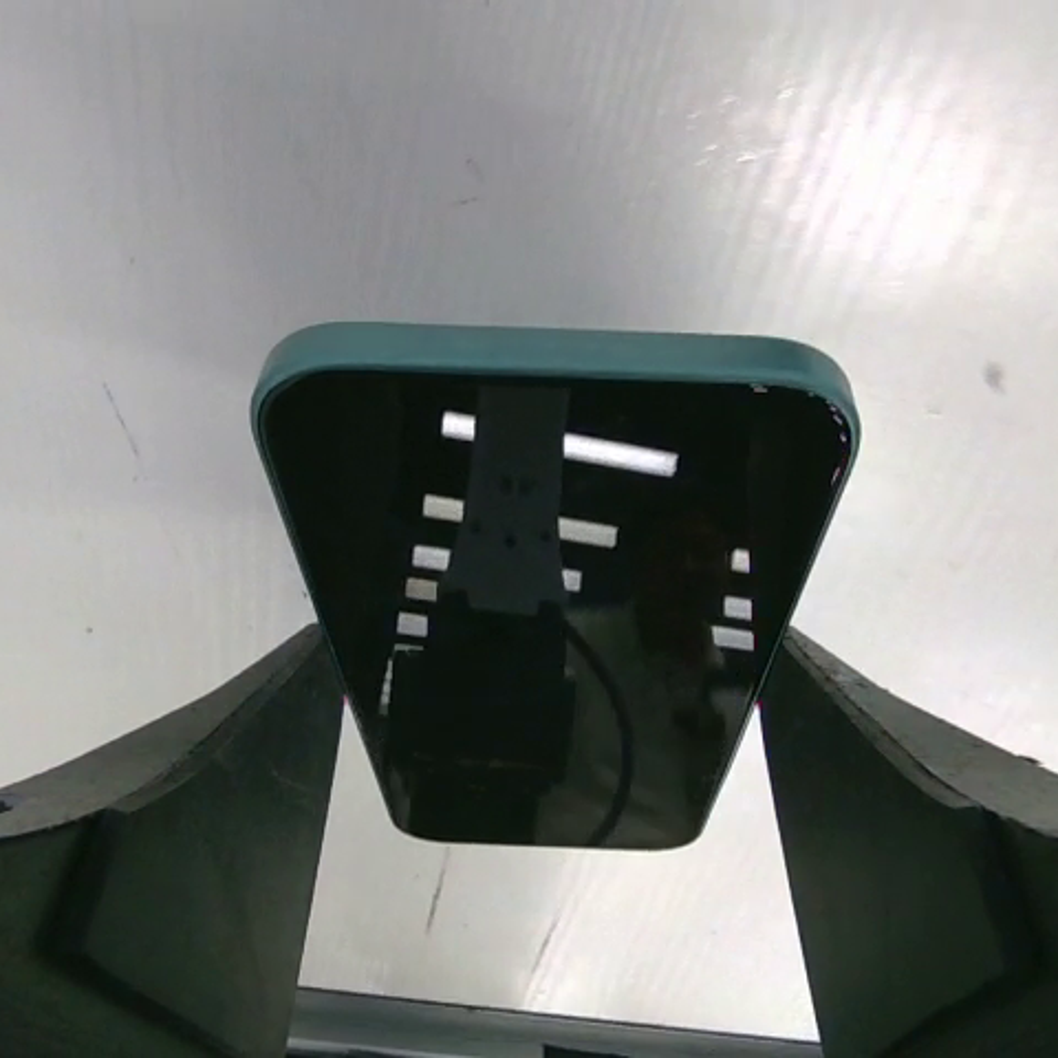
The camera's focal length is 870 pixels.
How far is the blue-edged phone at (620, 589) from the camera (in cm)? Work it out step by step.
Physical size ≈ 6.9 cm
Edges: (305, 579), (796, 596)
Size in pixels = √((796 − 305)² + (596 − 579)²) = 491 px
Depth = focal length × physical size ÷ size in pixels = 870 × 6.9 ÷ 491 = 12.2 cm
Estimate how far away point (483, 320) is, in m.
0.170
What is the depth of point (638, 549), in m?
0.115
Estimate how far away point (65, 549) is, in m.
0.201
